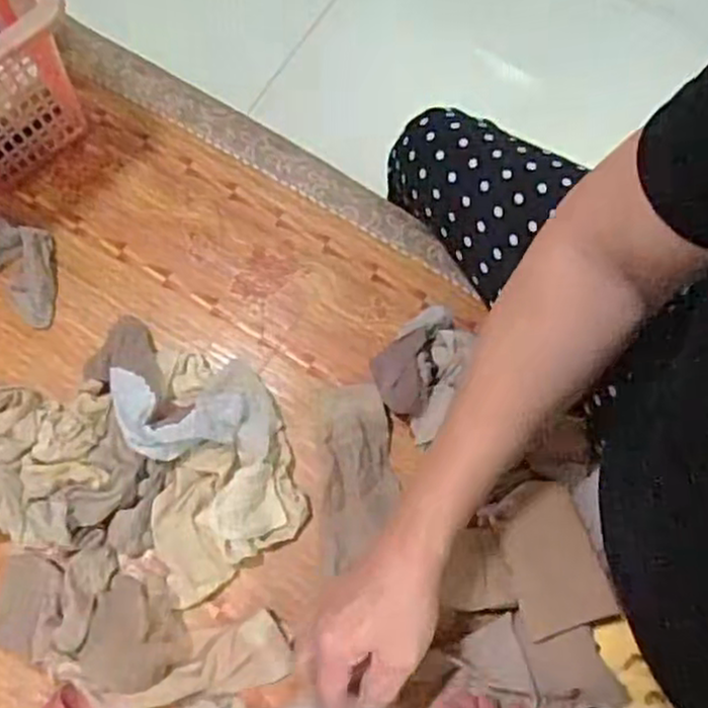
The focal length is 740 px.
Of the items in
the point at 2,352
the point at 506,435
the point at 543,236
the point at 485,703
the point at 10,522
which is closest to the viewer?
the point at 543,236

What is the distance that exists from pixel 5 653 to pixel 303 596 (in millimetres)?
223

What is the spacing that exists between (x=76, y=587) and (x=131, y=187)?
13.53 inches

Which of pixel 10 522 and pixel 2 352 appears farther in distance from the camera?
pixel 2 352

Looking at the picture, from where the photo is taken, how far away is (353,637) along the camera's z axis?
44.8cm

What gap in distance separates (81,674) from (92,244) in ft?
1.14

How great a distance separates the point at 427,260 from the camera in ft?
2.12

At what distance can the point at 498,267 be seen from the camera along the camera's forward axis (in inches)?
23.39

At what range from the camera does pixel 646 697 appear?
0.48 meters

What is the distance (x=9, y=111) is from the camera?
1.926ft

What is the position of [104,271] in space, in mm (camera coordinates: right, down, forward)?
(-215, -71, 634)

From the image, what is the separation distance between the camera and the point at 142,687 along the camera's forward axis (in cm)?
52.1

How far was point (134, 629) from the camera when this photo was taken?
1.763 ft

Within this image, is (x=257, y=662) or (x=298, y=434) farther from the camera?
(x=298, y=434)

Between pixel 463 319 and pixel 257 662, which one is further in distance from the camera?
pixel 463 319

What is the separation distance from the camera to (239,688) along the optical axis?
0.53 meters

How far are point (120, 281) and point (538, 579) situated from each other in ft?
1.35

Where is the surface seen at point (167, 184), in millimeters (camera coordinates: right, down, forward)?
(-168, -152, 662)

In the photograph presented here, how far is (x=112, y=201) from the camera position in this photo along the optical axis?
65.7 cm

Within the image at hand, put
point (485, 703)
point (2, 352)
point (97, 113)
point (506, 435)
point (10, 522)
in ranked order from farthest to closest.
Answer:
point (97, 113)
point (2, 352)
point (10, 522)
point (485, 703)
point (506, 435)

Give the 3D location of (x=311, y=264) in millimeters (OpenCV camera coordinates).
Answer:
(-37, -78, 640)

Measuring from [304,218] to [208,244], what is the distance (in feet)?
0.29

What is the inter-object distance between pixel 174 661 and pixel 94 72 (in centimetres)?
53.4
